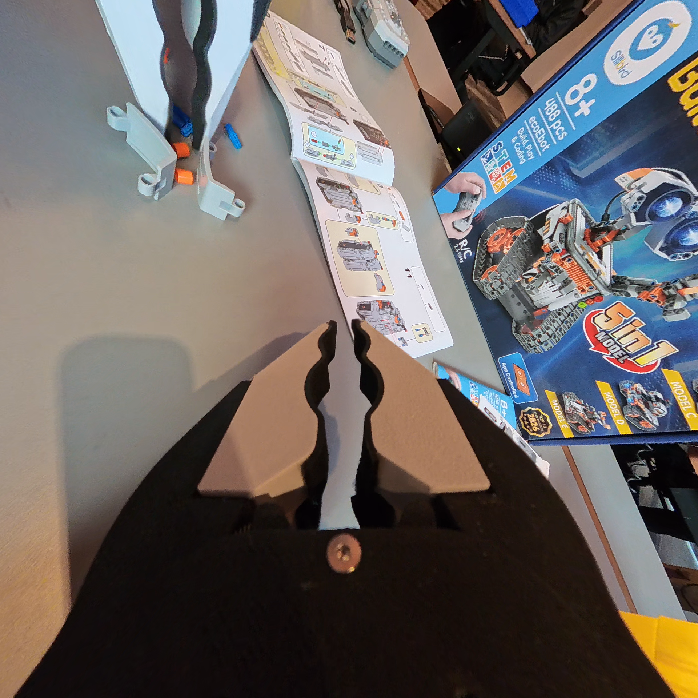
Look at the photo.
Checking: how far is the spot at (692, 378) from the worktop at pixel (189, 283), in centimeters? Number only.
35.1
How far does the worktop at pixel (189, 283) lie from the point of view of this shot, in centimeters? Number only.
16.2
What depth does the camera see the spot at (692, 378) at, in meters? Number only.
0.216
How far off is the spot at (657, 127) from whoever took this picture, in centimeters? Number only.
21.5
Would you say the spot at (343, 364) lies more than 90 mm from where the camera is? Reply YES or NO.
YES
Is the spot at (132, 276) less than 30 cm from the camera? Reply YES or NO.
YES
